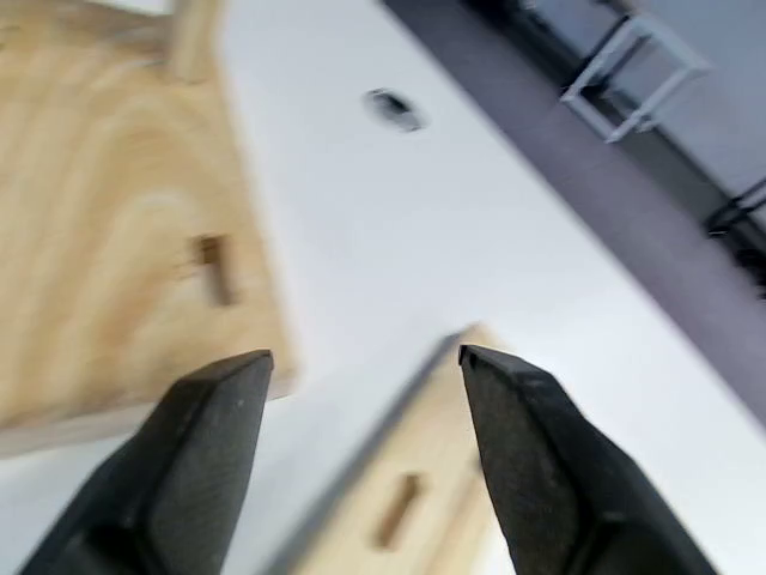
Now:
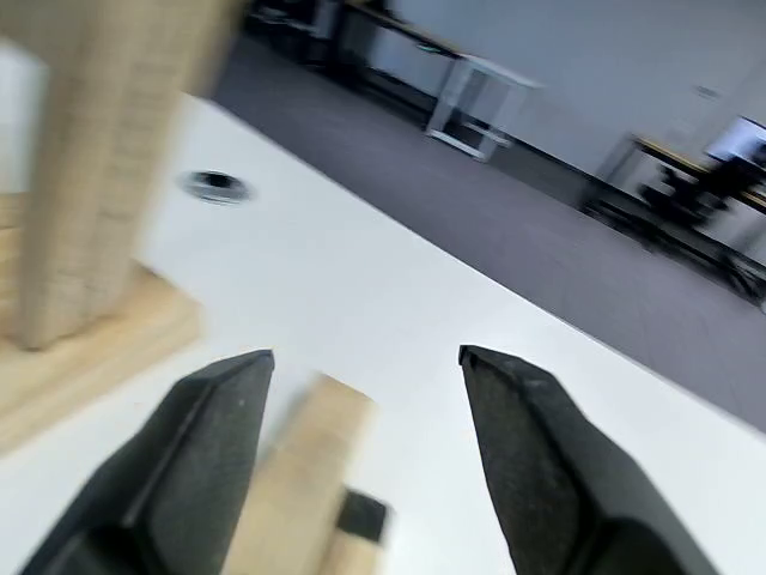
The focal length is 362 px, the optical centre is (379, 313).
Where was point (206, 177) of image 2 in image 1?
[388, 100]
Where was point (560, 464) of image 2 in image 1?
on the gripper
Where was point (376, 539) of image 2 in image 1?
hidden
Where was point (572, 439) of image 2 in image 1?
on the gripper
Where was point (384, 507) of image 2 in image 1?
hidden
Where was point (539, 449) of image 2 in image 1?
on the gripper
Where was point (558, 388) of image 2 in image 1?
on the gripper
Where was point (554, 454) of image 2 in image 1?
on the gripper
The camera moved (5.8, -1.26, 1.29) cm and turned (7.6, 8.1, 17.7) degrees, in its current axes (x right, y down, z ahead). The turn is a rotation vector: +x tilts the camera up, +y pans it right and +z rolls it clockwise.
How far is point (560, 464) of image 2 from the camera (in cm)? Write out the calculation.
Same point in image 1: it moves with the camera, so can't triangulate
Depth ≈ 5.7 cm
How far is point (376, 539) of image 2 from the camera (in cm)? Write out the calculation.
Same point in image 1: hidden, so can't triangulate
Depth ≈ 13.5 cm
